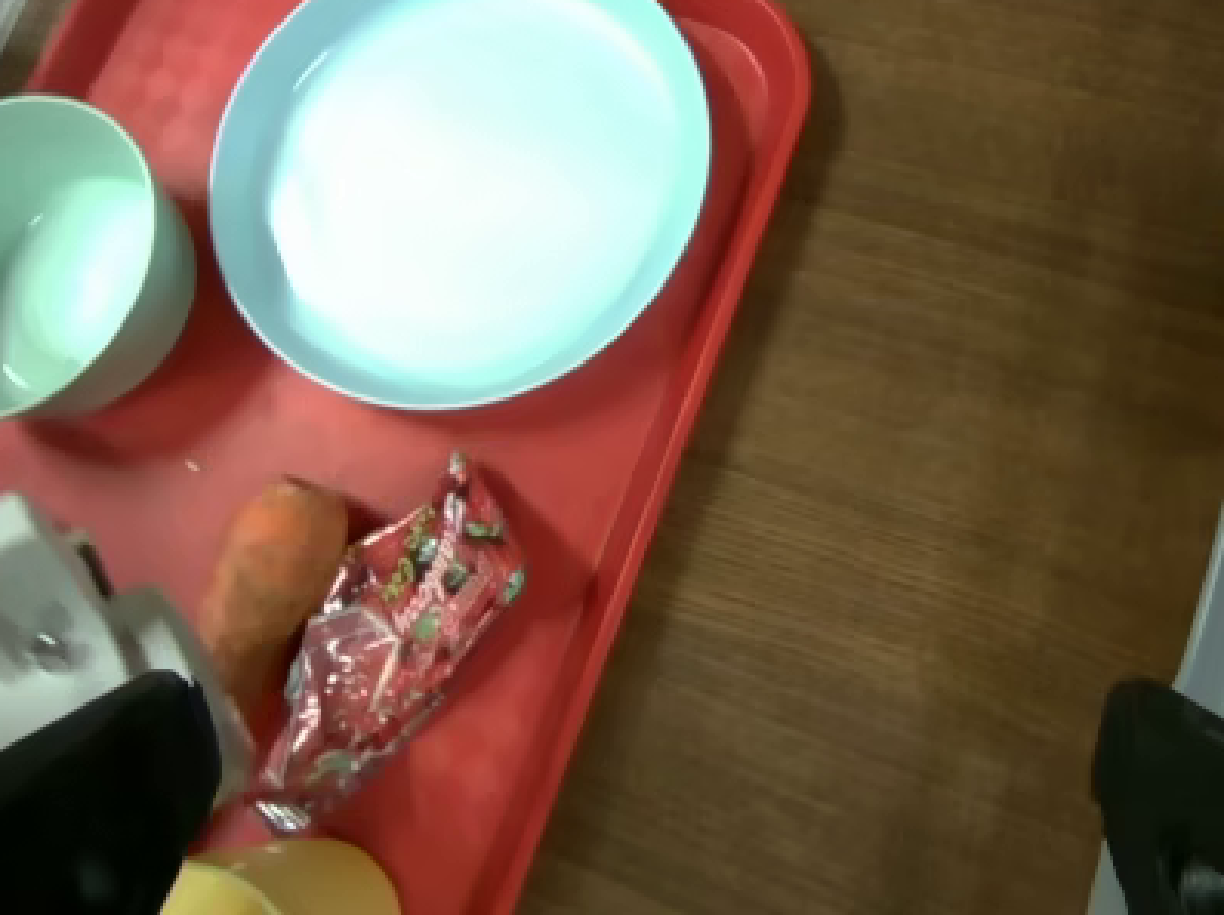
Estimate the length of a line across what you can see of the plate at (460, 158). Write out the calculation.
Physical size ≈ 18.5 cm
Edges: (214, 170), (707, 170)
Size in pixels = 707 - 214 = 493 px
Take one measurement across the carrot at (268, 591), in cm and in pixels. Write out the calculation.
Physical size ≈ 3.3 cm
Edges: (217, 566), (311, 613)
Size in pixels = sqrt((311 - 217)^2 + (613 - 566)^2) = 105 px
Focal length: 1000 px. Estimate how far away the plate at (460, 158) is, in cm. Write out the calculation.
Distance = focal length * physical size / size in pixels = 1000 * 18.5 / 493 = 37.5 cm
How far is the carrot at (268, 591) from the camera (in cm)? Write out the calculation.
Distance = focal length * physical size / size in pixels = 1000 * 3.3 / 105 = 31.4 cm
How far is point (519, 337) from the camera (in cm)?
35.5
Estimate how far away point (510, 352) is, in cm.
35.3
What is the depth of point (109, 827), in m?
0.079
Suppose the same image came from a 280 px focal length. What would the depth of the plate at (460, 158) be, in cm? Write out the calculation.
Distance = focal length * physical size / size in pixels = 280 * 18.5 / 493 = 10.5 cm
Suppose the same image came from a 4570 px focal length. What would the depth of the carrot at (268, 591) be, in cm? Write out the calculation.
Distance = focal length * physical size / size in pixels = 4570 * 3.3 / 105 = 143.6 cm
